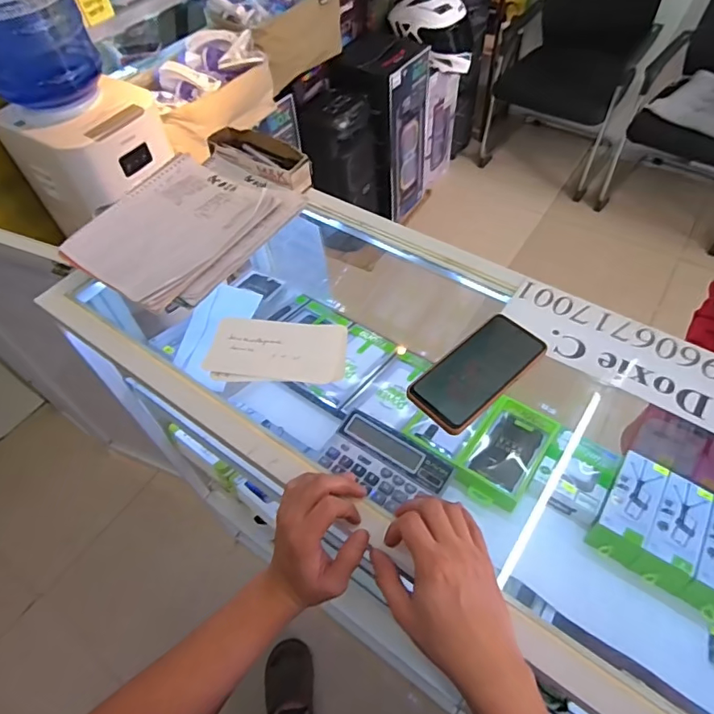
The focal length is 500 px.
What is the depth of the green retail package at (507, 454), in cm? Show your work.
Edges: (532, 409), (481, 497)
Actual span parallel to the image plane ≈ 16.1 cm
Span in pixels = √((532 − 481)² + (497 − 409)²) = 102 px
Distance from the camera = focal length × actual span / span in pixels = 500 × 16.1 / 102 = 78.9 cm
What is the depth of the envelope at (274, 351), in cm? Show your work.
Edges: (209, 349), (346, 356)
Actual span parallel to the image plane ≈ 17.0 cm
Span in pixels = √((346 − 209)² + (356 − 349)²) = 137 px
Distance from the camera = focal length × actual span / span in pixels = 500 × 17.0 / 137 = 62.0 cm
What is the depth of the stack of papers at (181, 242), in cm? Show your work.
Edges: (61, 251), (302, 197)
Actual span parallel to the image plane ≈ 35.9 cm
Span in pixels = √((302 − 61)² + (251 − 197)²) = 247 px
Distance from the camera = focal length × actual span / span in pixels = 500 × 35.9 / 247 = 72.7 cm
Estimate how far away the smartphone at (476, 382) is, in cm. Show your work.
Edges: (429, 418), (522, 327)
Actual span parallel to the image plane ≈ 14.9 cm
Span in pixels = √((522 − 429)² + (418 − 327)²) = 130 px
Distance from the camera = focal length × actual span / span in pixels = 500 × 14.9 / 130 = 57.3 cm
